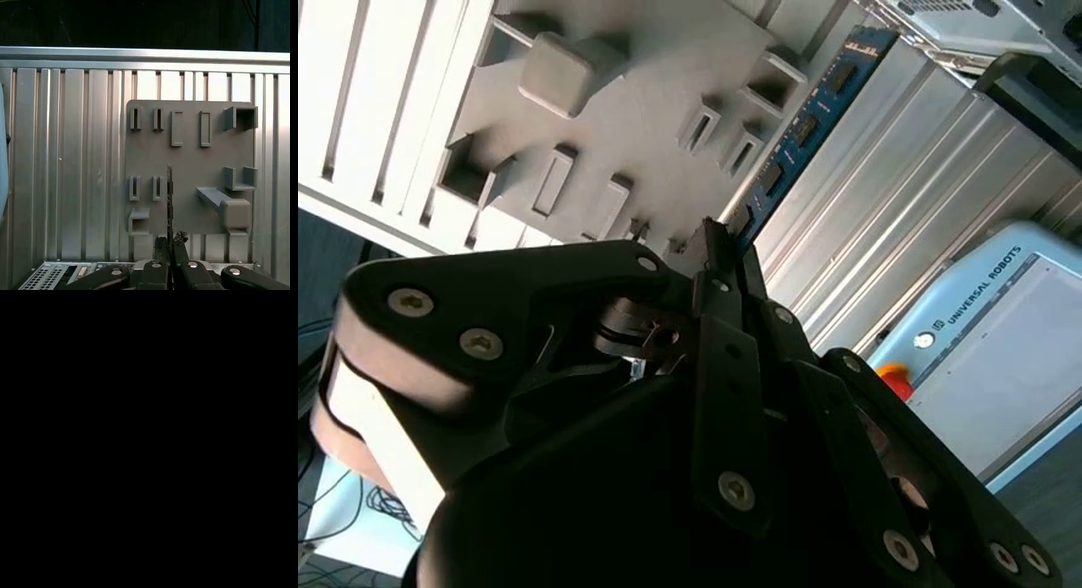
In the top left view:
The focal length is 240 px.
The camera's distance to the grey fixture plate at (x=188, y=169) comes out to 0.39 m.
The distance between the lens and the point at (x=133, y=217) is 0.35 m.
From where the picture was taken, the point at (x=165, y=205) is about 0.38 m away.
